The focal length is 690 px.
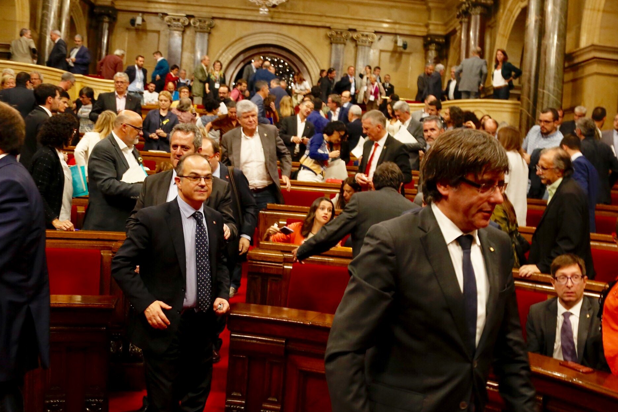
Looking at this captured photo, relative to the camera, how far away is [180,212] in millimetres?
3097

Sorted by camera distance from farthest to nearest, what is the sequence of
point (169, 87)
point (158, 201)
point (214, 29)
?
point (214, 29)
point (169, 87)
point (158, 201)

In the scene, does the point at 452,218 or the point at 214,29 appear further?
the point at 214,29

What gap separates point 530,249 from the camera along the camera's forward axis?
4.09 metres

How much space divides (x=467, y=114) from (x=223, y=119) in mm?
2395

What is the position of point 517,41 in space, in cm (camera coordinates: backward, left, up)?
(-1570, -483, 382)

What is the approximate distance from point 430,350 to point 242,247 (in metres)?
2.83

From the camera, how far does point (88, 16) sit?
64.1 ft

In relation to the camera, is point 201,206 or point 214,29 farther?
point 214,29

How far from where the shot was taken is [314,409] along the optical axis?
3.18 m

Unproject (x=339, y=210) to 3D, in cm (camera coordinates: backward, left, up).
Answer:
(-509, -23, -3)

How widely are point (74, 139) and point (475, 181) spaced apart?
942 centimetres

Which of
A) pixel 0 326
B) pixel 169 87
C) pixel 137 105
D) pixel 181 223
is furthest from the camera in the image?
pixel 169 87

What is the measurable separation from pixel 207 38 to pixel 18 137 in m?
18.6

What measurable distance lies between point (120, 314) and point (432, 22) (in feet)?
58.4

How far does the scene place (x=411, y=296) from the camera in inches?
63.7

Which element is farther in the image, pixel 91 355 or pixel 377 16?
pixel 377 16

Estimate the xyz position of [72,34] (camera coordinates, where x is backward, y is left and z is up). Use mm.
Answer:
(-18620, 6353, 4635)

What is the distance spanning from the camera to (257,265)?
441 cm

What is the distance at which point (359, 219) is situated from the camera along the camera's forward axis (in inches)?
131

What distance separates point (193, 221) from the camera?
10.3 ft

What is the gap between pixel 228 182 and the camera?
13.2 ft

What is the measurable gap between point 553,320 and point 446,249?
1.68m
